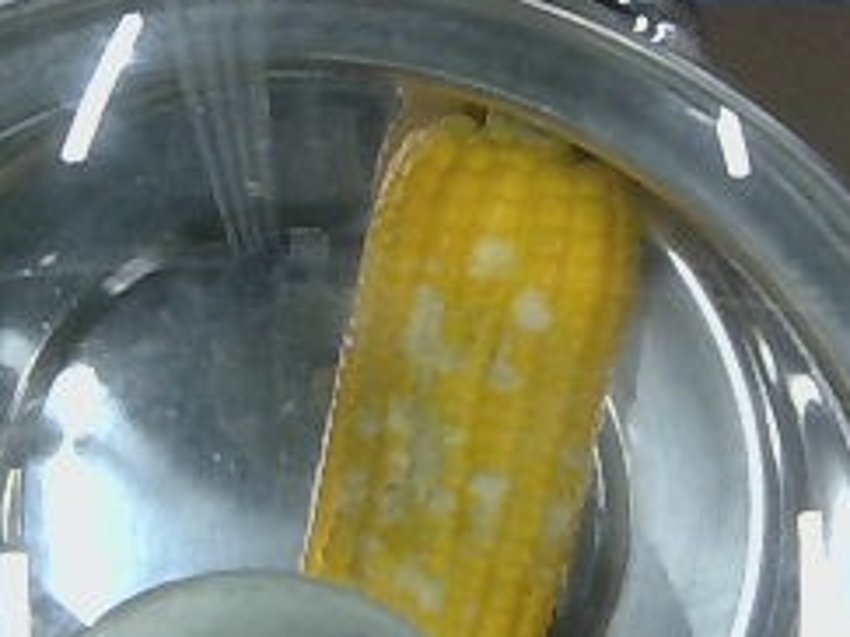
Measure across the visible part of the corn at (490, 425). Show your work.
Actual size ≈ 4.8 cm
Edges: (336, 388), (588, 449)
Size in pixels = √((588 − 336)² + (449 − 388)²) = 259 px
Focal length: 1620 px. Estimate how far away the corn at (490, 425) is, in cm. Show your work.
Depth = focal length × actual size ÷ size in pixels = 1620 × 4.8 ÷ 259 = 30.0 cm
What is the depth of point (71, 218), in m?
0.341
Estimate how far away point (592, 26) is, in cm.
24.5
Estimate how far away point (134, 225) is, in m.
0.346
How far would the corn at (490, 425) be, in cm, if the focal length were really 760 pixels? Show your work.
Depth = focal length × actual size ÷ size in pixels = 760 × 4.8 ÷ 259 = 14.1 cm
